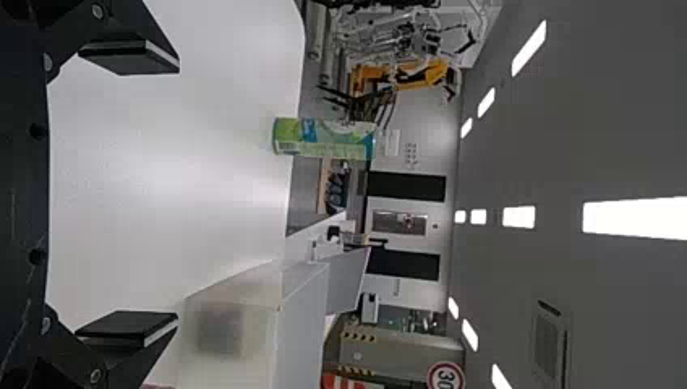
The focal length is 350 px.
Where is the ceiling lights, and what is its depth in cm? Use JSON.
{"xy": [634, 218], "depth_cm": 250.7}
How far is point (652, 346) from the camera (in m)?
2.272
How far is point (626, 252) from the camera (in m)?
2.605
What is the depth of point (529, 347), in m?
4.092
